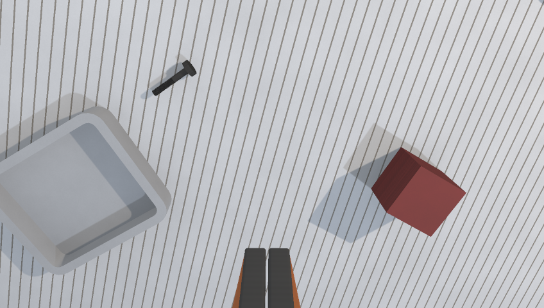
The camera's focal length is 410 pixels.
- how far do the fingers have to go forward to get to the bolt located at (x=175, y=77)
- 0.192 m.
- How far away from the fingertips is the tray located at (x=79, y=192)?
- 0.256 m.
- The gripper tips — how far from the block located at (x=416, y=192)?
- 0.204 m.
- Determine the left-right offset of the bolt located at (x=175, y=77) from the fingertips.
- 0.068 m to the left.
